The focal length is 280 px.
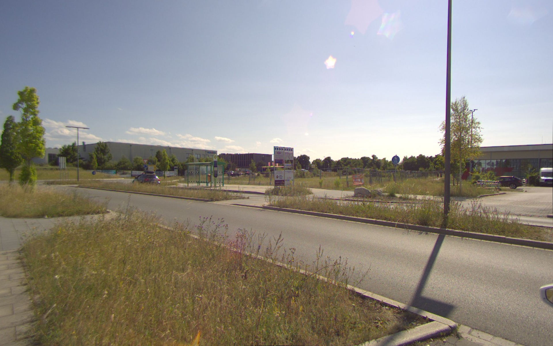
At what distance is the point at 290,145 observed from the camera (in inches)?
893

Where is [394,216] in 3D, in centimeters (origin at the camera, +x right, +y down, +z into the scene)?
(337, 116, 828)

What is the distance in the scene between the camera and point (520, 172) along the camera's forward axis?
5180 cm

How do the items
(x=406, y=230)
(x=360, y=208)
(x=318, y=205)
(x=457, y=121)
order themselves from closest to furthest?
(x=406, y=230), (x=360, y=208), (x=318, y=205), (x=457, y=121)

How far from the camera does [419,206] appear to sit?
310 inches

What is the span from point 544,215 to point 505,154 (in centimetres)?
5453

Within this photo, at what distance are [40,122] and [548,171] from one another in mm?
59625

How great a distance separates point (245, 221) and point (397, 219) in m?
4.40

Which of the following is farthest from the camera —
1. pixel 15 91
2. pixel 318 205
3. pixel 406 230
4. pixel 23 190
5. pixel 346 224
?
pixel 15 91

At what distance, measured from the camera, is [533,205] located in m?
12.6

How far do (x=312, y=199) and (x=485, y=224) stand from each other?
5.81 m

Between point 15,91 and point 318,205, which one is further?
point 15,91

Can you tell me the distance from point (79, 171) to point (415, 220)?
186ft

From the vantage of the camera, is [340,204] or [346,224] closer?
[346,224]

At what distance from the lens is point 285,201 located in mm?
11578

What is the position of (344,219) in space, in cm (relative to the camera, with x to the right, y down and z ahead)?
(202, 130, 867)

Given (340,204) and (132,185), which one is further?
(132,185)

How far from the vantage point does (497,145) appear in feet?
166

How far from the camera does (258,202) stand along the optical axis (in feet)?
41.7

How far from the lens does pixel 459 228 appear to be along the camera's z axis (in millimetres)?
6796

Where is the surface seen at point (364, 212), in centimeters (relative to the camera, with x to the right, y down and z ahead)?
(276, 117, 910)

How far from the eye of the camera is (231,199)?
47.0ft

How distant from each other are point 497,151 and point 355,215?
60175 mm
